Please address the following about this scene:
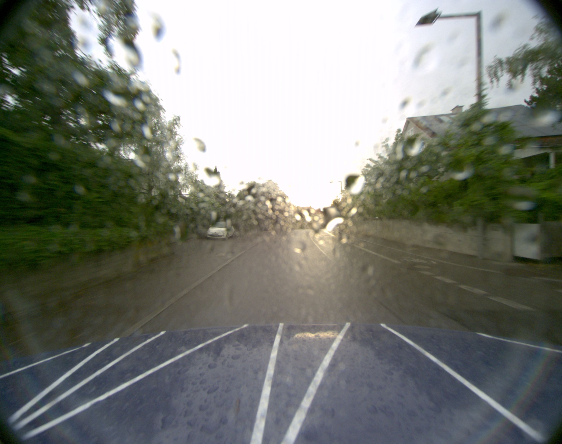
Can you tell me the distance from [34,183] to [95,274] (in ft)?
7.57

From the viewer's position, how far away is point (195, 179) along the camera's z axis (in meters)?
22.4

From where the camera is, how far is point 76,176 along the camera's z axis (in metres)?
4.97

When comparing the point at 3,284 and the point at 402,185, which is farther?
the point at 402,185

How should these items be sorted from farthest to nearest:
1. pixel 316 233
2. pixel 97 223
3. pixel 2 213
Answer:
pixel 316 233 > pixel 97 223 > pixel 2 213

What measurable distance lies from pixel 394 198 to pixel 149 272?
13.0 meters

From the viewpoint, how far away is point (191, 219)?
1803cm

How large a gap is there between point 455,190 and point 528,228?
426 cm

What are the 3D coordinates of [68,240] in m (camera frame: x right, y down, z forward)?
(-4.71, 0.35, 4.35)

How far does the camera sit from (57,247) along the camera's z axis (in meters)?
4.01

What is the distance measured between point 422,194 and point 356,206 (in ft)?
37.5

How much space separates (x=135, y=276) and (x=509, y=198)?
37.9 feet

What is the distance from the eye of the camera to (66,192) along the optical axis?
15.7ft

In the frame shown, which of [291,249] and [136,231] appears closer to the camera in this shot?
[136,231]

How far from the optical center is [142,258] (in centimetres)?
741

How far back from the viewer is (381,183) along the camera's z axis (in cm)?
1273

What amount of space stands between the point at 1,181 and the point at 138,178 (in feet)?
11.2

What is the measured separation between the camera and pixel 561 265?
5.52m

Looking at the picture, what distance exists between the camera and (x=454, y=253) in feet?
26.3

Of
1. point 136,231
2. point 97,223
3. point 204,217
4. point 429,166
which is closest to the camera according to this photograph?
point 97,223

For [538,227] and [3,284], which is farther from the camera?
[538,227]

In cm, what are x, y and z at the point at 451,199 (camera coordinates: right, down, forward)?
(810, -116, 944)

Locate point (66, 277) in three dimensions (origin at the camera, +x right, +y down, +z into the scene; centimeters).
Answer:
(-467, 114, 426)
